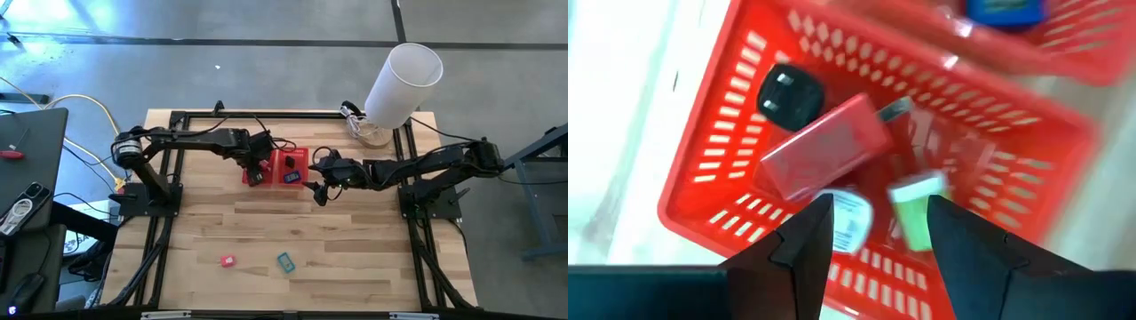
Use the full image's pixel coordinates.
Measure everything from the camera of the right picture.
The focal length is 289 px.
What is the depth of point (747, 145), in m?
0.156
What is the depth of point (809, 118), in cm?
13.3
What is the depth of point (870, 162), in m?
0.165
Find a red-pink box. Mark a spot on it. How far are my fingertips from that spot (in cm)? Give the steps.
Where the fingertips would meet: pixel (881, 212), depth: about 11.0 cm
Red-pink box: pixel (825, 146), depth: about 12.2 cm
Forward = object depth - fingertip depth = 12.2 - 11.0 = 1.2 cm
Right of the fingertips: about -2.2 cm
Down from the fingertips: about -2.6 cm
Straight-line distance = sqrt(forward^2 + right^2 + down^2) = sqrt(1.2^2 + (-2.2)^2 + (-2.6)^2) = 3.6 cm
